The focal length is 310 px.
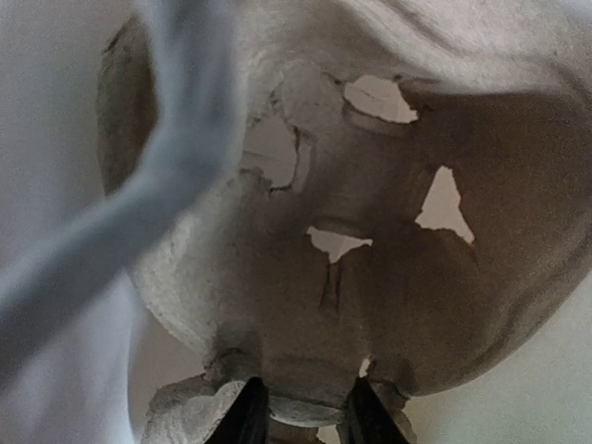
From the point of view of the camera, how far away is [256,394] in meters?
0.08

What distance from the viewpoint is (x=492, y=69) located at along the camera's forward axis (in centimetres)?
8.0

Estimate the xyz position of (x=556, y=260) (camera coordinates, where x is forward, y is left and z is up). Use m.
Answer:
(0.080, -0.084, -0.010)

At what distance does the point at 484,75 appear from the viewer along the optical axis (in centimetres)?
8.2

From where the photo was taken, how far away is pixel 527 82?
0.259 ft

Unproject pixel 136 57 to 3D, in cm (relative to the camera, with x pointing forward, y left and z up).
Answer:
(8.9, 6.1, 6.3)

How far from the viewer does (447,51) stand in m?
0.08

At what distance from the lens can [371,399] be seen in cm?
7.6

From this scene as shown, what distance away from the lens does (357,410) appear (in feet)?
0.24

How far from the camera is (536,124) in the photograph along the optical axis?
0.09 meters

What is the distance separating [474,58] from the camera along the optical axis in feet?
0.26
